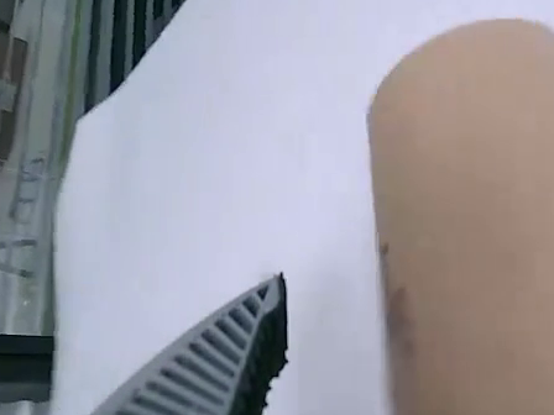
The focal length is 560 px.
Which sits closer to the camera, the spot at (344, 224) or the spot at (268, 152), in this frame? -> the spot at (344, 224)
What distance separates the spot at (325, 271) from the camera in m? -> 0.218 metres
Camera-to-spot at (152, 61) range in m? -> 0.409 metres
From this vantage point, how far off is the spot at (277, 269) in m? -> 0.243 metres
how far apart the spot at (344, 224) and the spot at (322, 3)
Use m. -> 0.110 metres
How far away does the spot at (322, 3) sit from the point where this was shot in m? -> 0.256 metres
Quick one: depth of the spot at (102, 166) in m? -> 0.450 metres
